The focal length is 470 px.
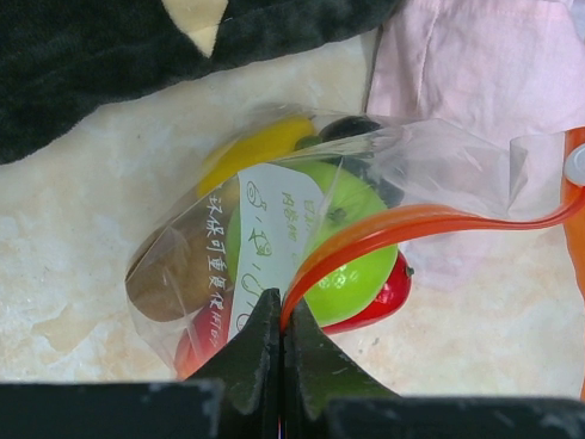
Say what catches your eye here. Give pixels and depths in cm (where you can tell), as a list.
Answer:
- orange-red zipper [419,222]
- red fruit [393,300]: 26.3 cm
- brown fruit [159,285]: 22.4 cm
- green apple [359,273]: 19.9 cm
- zip-top bag [288,224]: 18.8 cm
- yellow fruit [251,150]: 26.9 cm

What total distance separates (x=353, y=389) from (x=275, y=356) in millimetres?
25

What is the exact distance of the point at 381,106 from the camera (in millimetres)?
358

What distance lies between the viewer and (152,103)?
331 mm

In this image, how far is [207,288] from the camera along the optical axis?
0.679ft

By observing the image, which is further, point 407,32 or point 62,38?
point 407,32

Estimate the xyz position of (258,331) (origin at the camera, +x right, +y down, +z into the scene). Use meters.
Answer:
(-0.008, 0.026, 0.109)

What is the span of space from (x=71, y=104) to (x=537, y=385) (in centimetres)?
41.3

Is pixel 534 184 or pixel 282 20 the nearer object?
pixel 282 20

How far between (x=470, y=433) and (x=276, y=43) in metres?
0.290

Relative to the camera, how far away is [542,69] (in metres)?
0.309

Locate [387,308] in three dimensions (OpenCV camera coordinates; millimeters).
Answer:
(54, 50, 263)

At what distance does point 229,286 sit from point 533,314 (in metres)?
0.304

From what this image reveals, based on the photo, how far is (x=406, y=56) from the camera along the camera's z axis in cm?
33.1

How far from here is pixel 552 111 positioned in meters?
0.324

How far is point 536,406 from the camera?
3.3cm

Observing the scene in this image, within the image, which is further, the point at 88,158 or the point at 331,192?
the point at 88,158

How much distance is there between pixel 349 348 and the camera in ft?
1.170
